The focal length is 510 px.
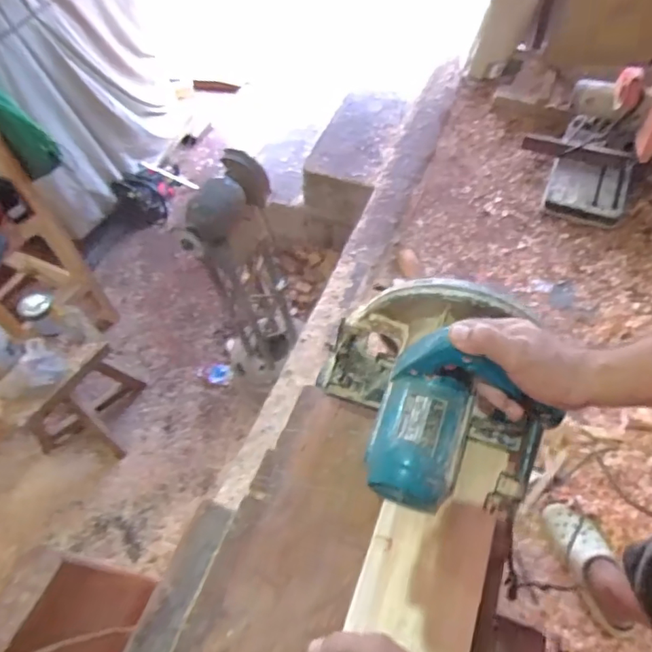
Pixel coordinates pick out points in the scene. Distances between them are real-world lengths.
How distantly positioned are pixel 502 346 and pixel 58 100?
6.562 ft

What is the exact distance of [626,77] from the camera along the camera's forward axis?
58.18 inches

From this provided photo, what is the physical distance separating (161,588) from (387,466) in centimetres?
30.4

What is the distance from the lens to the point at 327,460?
24.48 inches

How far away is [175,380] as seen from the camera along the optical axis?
82.80 inches

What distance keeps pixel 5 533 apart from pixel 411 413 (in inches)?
69.57

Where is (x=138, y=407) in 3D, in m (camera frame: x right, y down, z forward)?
(-0.737, 0.320, 2.021)

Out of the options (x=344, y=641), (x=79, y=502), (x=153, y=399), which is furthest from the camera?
(x=153, y=399)

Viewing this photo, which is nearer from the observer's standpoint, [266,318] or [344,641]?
[344,641]

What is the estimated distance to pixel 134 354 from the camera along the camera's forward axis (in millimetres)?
2106

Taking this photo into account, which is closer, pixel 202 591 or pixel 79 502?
pixel 202 591

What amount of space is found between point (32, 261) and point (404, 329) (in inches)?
75.99

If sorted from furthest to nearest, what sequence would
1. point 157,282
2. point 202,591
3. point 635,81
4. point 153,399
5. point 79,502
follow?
point 157,282 > point 153,399 > point 79,502 > point 635,81 > point 202,591

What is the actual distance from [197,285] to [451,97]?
4.459 ft

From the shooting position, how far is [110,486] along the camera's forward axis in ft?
6.136

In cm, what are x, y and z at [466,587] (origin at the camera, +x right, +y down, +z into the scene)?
(13.4, 24.9, 48.8)

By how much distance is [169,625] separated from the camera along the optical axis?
1.765ft

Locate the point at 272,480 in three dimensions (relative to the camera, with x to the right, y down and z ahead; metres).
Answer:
(-0.064, 0.184, 0.613)

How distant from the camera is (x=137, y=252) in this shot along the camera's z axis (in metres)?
2.391

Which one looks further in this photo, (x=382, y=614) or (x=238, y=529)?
(x=238, y=529)

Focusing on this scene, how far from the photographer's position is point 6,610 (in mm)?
569

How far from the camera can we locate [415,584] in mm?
495

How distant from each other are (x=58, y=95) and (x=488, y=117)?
1.594 metres
